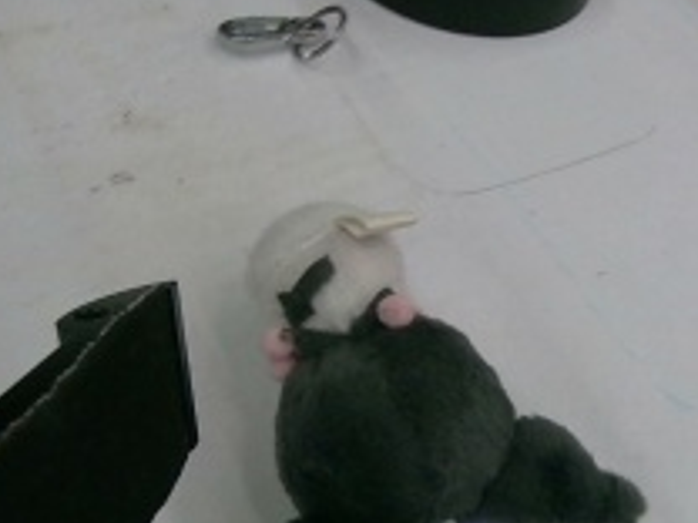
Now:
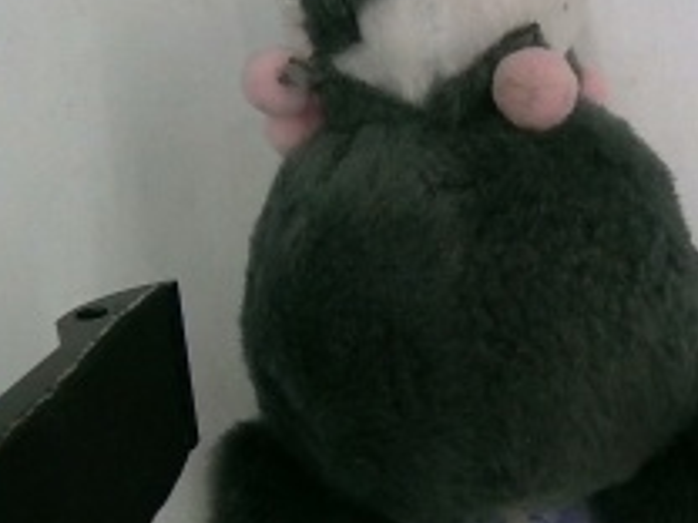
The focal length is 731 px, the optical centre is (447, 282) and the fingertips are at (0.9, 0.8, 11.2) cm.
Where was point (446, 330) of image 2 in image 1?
[390, 411]
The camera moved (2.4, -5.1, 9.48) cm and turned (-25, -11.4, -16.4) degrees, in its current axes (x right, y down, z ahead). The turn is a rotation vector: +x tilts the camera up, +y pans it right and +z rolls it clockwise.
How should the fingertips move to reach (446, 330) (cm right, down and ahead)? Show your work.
Same point in image 1: (390, 411)
Lens distortion: small
Without the rotation = (390, 411) rotated by (25, 11.4, 16.4) degrees = (549, 89)
Shift in y = 89 − 330 = -241 px
Pixels from centre = 89 − 282 = -193 px
Depth = (focal length × move down − pixels from centre × move ahead) ÷ shift = (731 × (-5.1) − (-193) × 9.48) ÷ (-241) = (-3728.1 − (-1829.64)) ÷ (-241) = -1898.46 ÷ (-241) = 7.9 cm
Right of the camera = (x − centre x) × depth ÷ focal length = (446 − 447) × 7.9 ÷ 731 = 0.0 cm
Down from the camera = (y − centre y) × depth ÷ focal length = (330 − 282) × 7.9 ÷ 731 = 0.5 cm
From the fingertips = (right, down, depth) − fingertips = (0.0, 0.5, 7.9) − (0.9, 0.8, 11.2) = (-0.9, -0.3, -3.3) cm
Would the fingertips close on that exact spot? maybe
